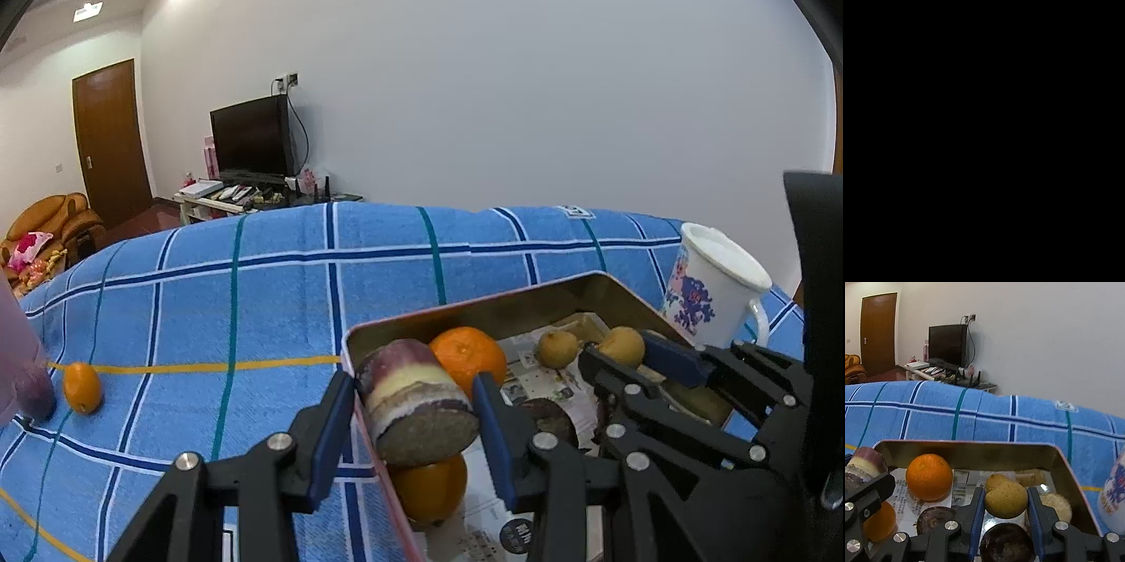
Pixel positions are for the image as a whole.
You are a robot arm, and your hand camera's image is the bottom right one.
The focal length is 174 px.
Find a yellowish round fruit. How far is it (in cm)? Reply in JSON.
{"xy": [1006, 499], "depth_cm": 10.4}
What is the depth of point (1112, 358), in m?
0.764
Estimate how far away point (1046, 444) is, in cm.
18.5
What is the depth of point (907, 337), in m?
2.518
